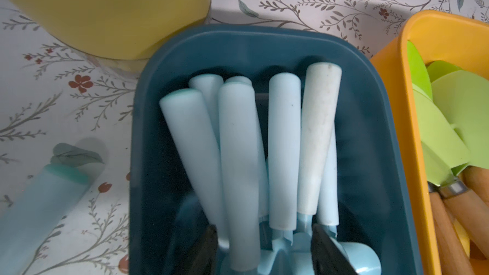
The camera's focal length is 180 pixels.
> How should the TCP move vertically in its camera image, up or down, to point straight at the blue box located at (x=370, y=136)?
up
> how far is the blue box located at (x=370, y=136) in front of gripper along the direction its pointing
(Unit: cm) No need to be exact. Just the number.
7
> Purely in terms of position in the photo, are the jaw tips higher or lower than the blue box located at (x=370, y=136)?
lower
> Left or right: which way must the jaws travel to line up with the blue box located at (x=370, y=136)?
right
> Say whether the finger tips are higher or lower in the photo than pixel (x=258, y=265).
higher
